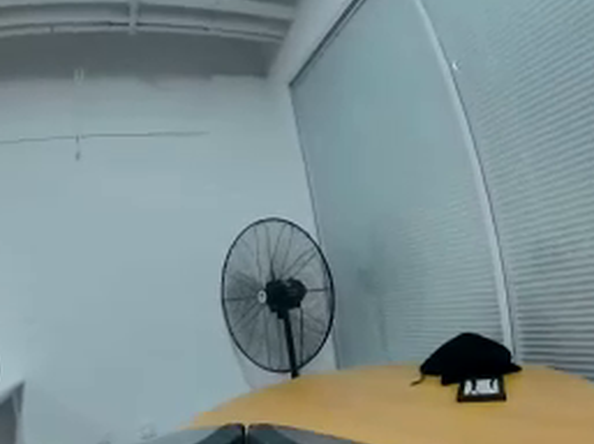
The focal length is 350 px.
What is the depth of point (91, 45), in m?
2.074
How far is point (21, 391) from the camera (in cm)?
152.0
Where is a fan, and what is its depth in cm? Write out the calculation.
Pixel: (276, 276)
Opposite edges: (223, 297), (331, 297)
Apparent span = 331 - 223 = 108 px
Actual span ≈ 54.2 cm
Depth = focal length * actual span / apparent span = 350 * 54.2 / 108 = 175.6 cm
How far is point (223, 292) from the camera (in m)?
1.692
